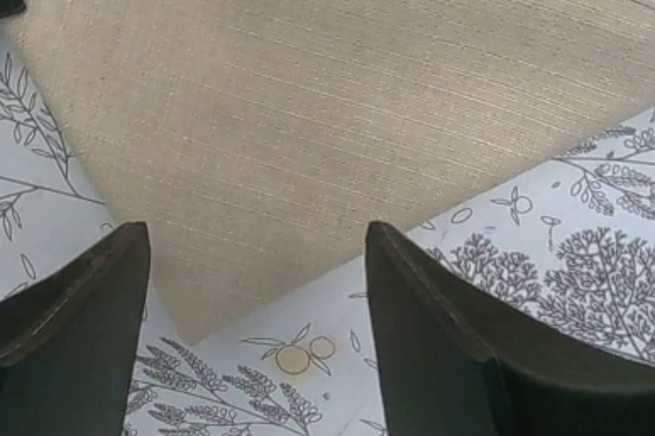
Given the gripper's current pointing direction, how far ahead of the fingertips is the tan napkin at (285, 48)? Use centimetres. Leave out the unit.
7.8

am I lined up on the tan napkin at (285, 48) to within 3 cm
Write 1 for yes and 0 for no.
1

